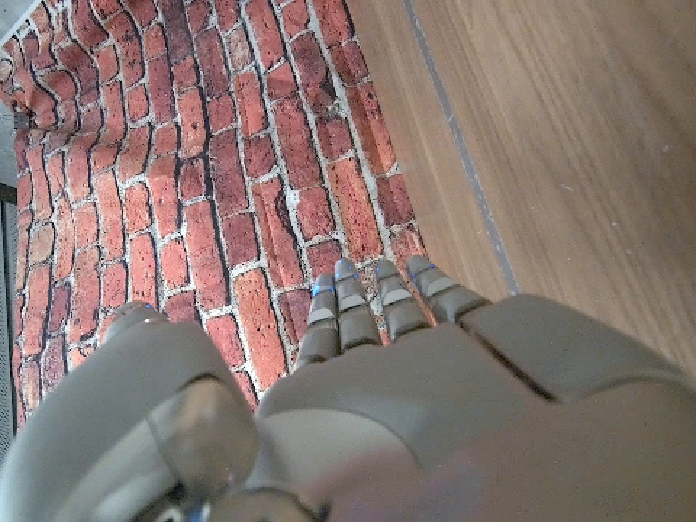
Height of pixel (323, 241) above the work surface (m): 0.160
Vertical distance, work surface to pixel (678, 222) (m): 0.000
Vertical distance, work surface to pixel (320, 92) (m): 0.097
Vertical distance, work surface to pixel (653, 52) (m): 0.000
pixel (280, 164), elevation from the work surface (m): 0.202
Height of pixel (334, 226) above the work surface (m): 0.136
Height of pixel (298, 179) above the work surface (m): 0.176
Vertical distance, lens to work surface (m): 0.115
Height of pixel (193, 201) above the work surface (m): 0.377
